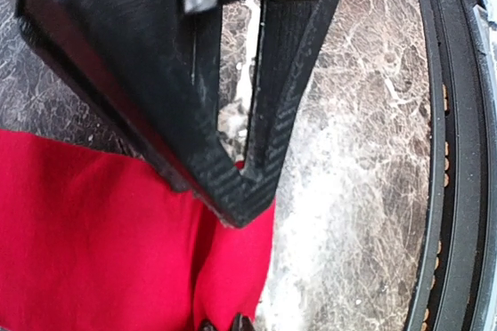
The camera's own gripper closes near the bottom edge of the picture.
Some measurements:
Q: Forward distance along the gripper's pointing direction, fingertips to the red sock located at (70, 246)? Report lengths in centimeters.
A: 1.8 centimeters
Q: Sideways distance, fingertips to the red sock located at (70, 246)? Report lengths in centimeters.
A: left by 5.6 centimeters
